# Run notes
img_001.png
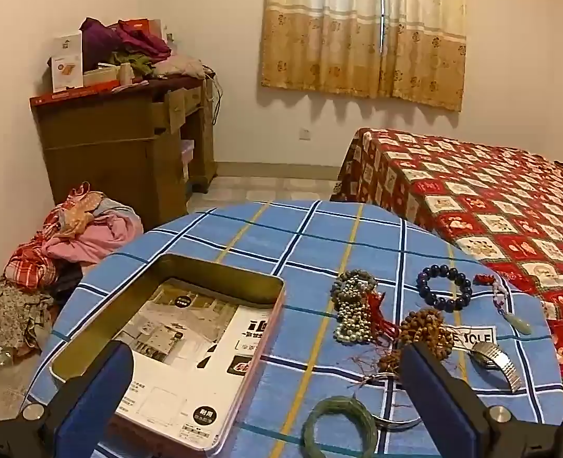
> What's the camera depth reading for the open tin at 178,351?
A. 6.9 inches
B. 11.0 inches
B. 11.0 inches
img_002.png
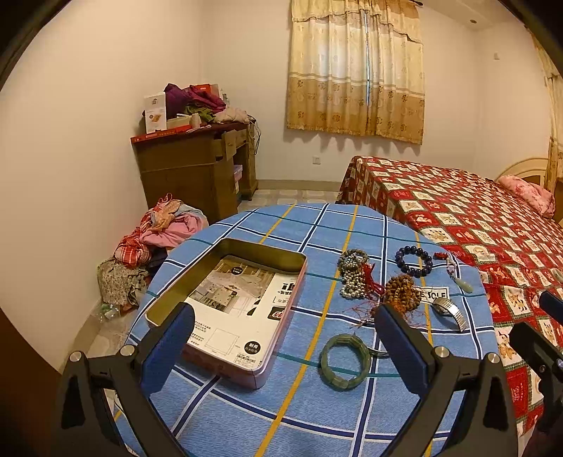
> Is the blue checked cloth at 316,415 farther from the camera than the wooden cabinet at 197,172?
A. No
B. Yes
A. No
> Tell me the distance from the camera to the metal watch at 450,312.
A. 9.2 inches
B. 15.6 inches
A. 9.2 inches
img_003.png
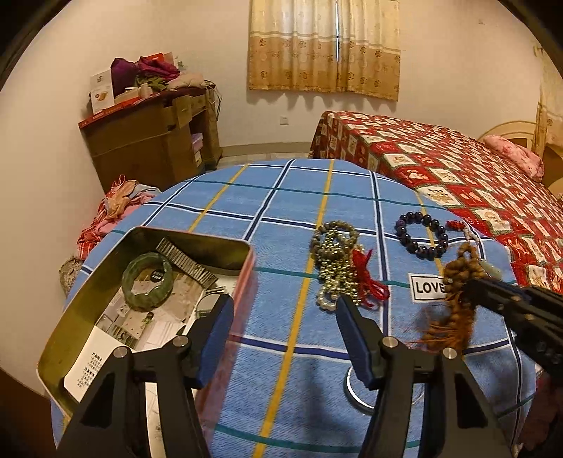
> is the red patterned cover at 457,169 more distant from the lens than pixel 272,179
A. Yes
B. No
A. Yes
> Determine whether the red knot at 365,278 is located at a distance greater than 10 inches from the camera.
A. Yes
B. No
B. No
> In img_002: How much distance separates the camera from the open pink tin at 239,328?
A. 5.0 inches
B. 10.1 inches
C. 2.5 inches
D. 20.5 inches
B. 10.1 inches
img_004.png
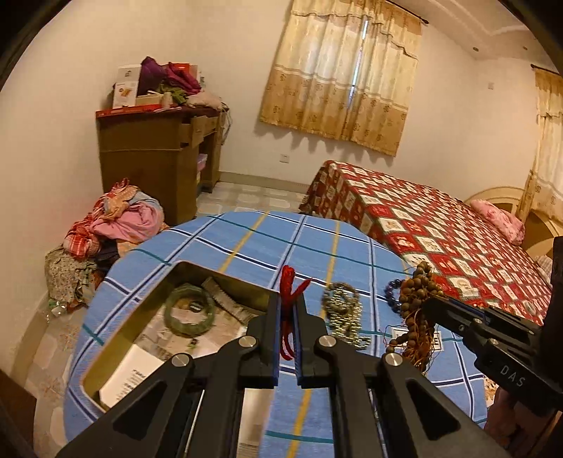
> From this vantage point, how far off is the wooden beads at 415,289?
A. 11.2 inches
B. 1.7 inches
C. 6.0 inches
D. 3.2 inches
C. 6.0 inches
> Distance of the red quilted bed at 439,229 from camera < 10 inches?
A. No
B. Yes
A. No
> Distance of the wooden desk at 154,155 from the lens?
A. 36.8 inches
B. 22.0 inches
A. 36.8 inches
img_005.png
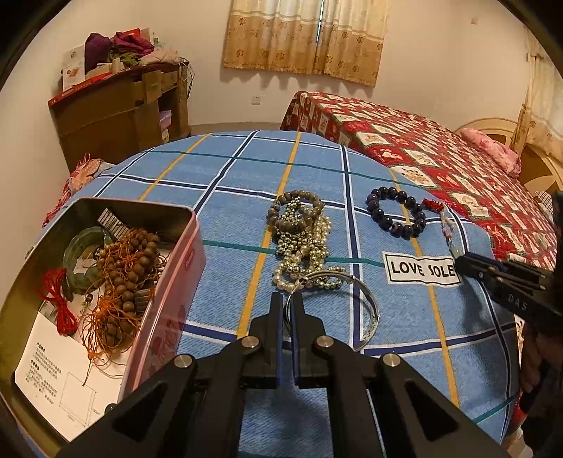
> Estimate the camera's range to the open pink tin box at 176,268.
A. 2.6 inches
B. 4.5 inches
B. 4.5 inches
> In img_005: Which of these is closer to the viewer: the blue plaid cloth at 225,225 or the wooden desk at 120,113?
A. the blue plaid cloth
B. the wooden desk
A. the blue plaid cloth
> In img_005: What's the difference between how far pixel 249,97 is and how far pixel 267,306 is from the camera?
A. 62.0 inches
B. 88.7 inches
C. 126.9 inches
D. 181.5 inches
A. 62.0 inches
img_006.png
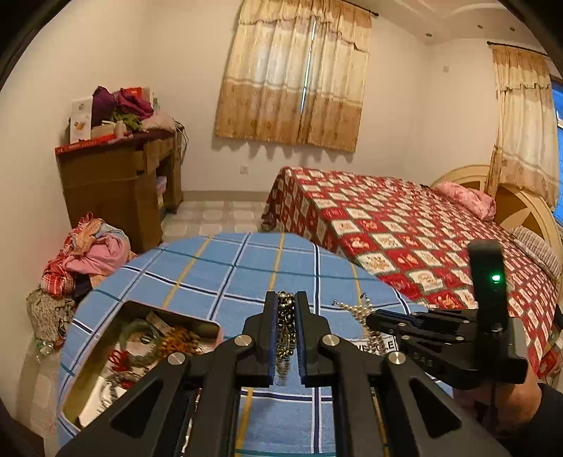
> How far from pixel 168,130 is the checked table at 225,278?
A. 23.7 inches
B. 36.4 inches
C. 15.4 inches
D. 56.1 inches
D. 56.1 inches
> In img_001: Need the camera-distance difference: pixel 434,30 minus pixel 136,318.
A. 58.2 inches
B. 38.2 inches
A. 58.2 inches
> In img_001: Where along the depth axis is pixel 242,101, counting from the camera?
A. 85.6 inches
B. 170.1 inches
A. 85.6 inches
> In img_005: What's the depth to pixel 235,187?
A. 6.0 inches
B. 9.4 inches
B. 9.4 inches
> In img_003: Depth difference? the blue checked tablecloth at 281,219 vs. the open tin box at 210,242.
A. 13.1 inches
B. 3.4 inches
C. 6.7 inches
B. 3.4 inches
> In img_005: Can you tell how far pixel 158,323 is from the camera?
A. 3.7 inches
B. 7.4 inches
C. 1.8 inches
A. 3.7 inches
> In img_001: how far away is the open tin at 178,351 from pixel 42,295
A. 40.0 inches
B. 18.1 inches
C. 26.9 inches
A. 40.0 inches
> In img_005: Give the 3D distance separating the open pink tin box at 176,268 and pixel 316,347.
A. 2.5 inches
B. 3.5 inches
B. 3.5 inches
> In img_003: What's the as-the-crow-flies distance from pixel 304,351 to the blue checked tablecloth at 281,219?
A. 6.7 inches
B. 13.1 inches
A. 6.7 inches
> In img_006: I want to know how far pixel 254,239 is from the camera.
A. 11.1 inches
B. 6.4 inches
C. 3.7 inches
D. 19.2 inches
D. 19.2 inches
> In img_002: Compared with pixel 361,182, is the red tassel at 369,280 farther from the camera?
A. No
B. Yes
A. No
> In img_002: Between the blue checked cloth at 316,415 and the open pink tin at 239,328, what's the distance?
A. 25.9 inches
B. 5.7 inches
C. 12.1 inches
B. 5.7 inches
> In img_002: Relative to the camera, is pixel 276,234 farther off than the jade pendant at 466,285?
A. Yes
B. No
A. Yes
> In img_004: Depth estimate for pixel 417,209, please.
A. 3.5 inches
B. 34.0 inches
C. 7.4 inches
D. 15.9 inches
B. 34.0 inches
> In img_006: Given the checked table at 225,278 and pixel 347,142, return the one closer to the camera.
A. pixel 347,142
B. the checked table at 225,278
B. the checked table at 225,278
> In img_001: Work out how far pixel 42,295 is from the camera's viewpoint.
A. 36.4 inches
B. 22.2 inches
A. 36.4 inches
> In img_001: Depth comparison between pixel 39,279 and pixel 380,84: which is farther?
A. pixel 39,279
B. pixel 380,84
B. pixel 380,84
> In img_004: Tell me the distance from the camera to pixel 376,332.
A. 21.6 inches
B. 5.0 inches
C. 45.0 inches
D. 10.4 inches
D. 10.4 inches
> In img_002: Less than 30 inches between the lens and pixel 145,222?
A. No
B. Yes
A. No
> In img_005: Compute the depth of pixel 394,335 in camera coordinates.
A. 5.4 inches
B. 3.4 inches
A. 5.4 inches
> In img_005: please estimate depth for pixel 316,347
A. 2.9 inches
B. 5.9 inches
A. 2.9 inches
